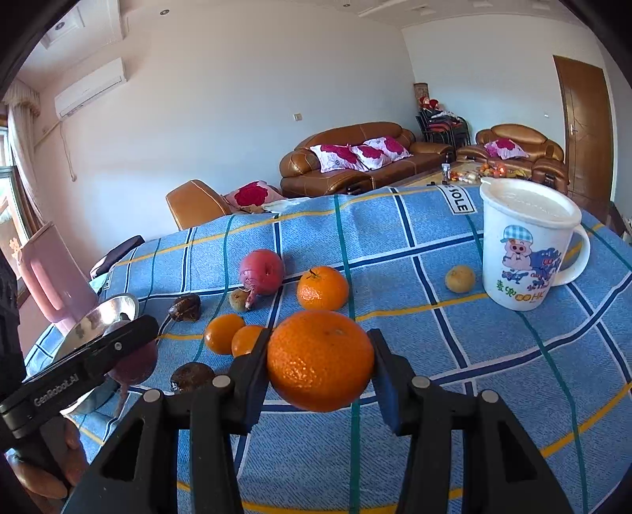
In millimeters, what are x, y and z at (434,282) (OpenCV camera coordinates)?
(117, 10, 225)

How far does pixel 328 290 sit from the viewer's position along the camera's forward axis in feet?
0.697

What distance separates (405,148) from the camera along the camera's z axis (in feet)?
9.003

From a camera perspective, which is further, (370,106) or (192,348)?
(370,106)

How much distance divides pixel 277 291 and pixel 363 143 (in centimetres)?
280.2

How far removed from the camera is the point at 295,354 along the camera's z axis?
0.085m

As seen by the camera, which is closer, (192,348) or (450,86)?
(192,348)

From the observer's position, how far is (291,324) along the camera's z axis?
97mm

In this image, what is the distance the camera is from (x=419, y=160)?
2.424m

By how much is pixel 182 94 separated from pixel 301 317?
2713mm

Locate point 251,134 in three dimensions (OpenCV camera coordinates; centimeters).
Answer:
(-71.8, -146.0, 221.0)

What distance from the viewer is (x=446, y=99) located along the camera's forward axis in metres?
2.818

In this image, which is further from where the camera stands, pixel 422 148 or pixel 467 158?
pixel 422 148

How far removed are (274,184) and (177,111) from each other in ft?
4.533

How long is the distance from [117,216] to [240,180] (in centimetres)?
137.3

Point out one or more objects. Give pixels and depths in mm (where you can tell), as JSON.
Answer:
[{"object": "pink kettle", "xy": [55, 273]}, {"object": "small yellow fruit", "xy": [460, 279], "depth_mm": 195}, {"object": "dark brown fruit", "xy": [192, 376], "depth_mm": 162}, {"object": "white pig mug", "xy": [527, 247]}]

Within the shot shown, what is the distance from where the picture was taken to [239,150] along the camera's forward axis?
7.268 ft

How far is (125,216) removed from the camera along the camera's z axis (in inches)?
70.20
